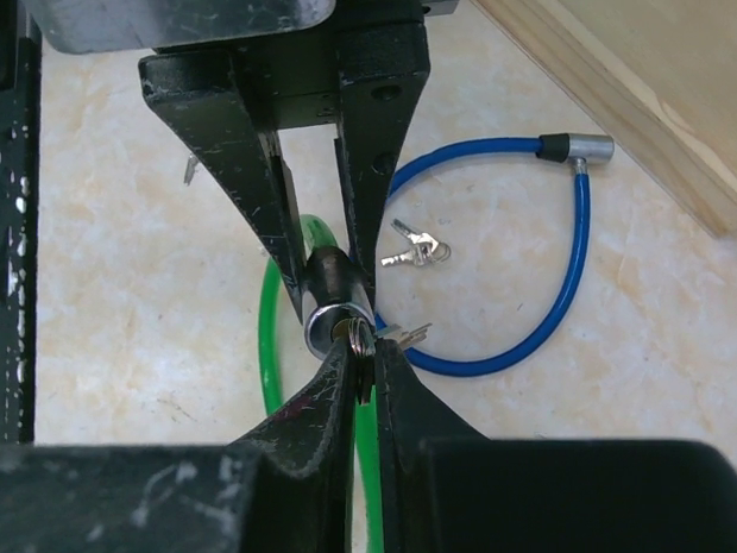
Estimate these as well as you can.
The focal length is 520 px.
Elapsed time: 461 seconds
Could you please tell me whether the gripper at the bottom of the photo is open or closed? Closed on a key
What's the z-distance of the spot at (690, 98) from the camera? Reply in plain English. Relative to the camera, the spot at (690, 98) sits at a depth of 46.1 centimeters.
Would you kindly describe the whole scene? Black robotic grippers are working above a pale, marbled surface, with one holding the metal end of a green cable lock and another holding a key at it. A blue cable lock lies in a loop nearby, along with some loose silver keys. Part of a light wooden object is visible at the upper right.
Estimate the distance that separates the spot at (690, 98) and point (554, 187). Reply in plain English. The actual distance between the spot at (690, 98) and point (554, 187) is close to 16.6 centimeters.
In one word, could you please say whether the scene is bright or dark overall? Bright
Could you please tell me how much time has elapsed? The elapsed time is 461 seconds.
